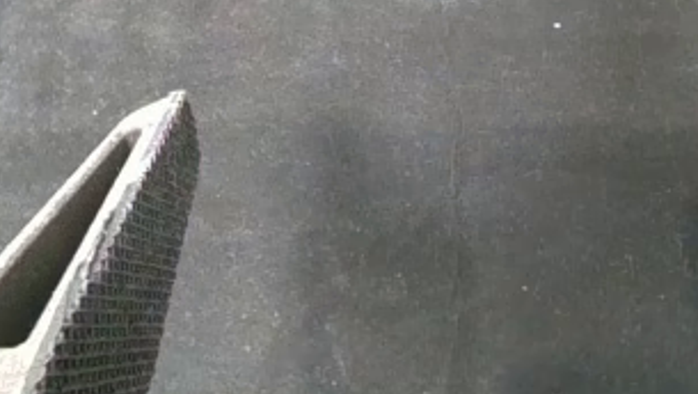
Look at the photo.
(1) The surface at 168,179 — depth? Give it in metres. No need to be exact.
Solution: 0.11m
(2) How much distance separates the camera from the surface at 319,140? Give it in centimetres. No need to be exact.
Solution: 20cm
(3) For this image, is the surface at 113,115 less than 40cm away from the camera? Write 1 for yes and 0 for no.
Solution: 1
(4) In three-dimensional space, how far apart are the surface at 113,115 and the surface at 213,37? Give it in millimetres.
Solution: 35mm
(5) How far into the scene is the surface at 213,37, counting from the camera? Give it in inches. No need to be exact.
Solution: 8in
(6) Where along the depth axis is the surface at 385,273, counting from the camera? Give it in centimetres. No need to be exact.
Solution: 19cm
